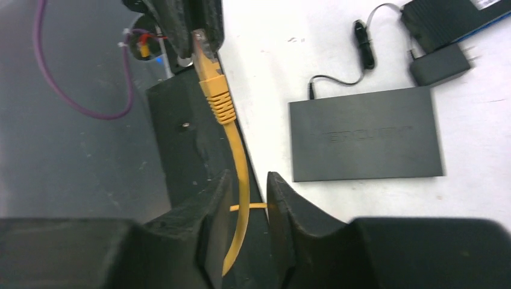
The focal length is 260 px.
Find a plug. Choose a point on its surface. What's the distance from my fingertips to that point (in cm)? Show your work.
Where the fingertips would meet: at (248, 176), depth ≈ 14.9 cm
Plug: at (442, 65), depth ≈ 28.3 cm
Forward = object depth − fingertip depth = 28.3 − 14.9 = 13.4 cm
Right of the fingertips ≈ 21.0 cm
Down from the fingertips ≈ -10.4 cm
Straight-line distance = √(forward² + right² + down²) = √(13.4² + 21.0² + (-10.4)²) = 27.0 cm
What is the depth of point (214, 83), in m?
0.118
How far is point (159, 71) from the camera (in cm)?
42.8
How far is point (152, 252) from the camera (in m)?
0.042
